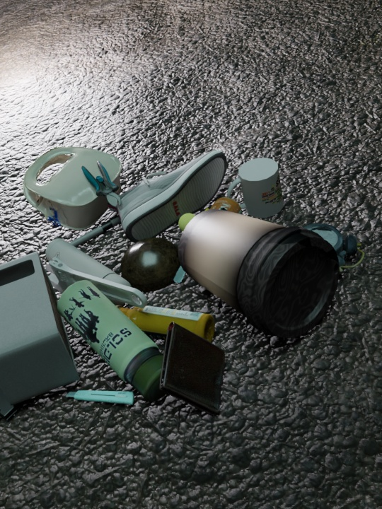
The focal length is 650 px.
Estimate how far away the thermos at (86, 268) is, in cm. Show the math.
Opposite edges: (47, 245), (141, 307)
True size across the line of sight ≈ 21.2 cm
Size in the image = √((141 - 47)² + (307 - 245)²) = 113 px
Distance = focal length · true size / size in the image = 650 · 21.2 / 113 = 121.9 cm
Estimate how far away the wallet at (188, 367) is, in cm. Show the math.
Opposite edges: (170, 323), (218, 413)
True size across the line of sight ≈ 15.1 cm
Size in the image = √((218 - 170)² + (413 - 323)²) = 102 px
Distance = focal length · true size / size in the image = 650 · 15.1 / 102 = 96.2 cm
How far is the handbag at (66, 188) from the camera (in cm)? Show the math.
Opposite edges: (23, 185), (120, 185)
True size across the line of sight ≈ 21.2 cm
Size in the image = 120 - 23 = 97 px
Distance = focal length · true size / size in the image = 650 · 21.2 / 97 = 142.1 cm
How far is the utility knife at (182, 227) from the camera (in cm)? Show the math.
Opposite edges: (187, 212), (177, 283)
True size across the line of sight ≈ 13.5 cm
Size in the image = √((187 - 177)² + (283 - 212)²) = 72 px
Distance = focal length · true size / size in the image = 650 · 13.5 / 72 = 121.9 cm
